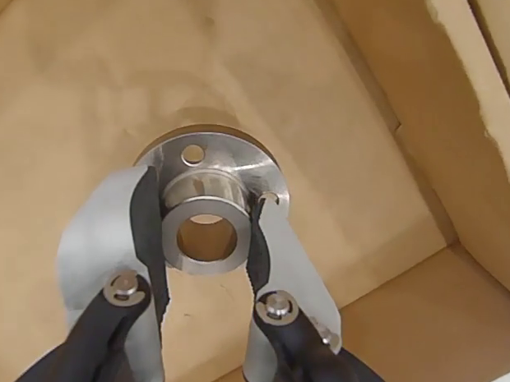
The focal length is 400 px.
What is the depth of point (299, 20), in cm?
14.3
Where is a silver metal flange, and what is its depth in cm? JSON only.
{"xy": [212, 172], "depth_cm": 12.5}
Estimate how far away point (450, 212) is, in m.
0.170
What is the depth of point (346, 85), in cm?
15.3
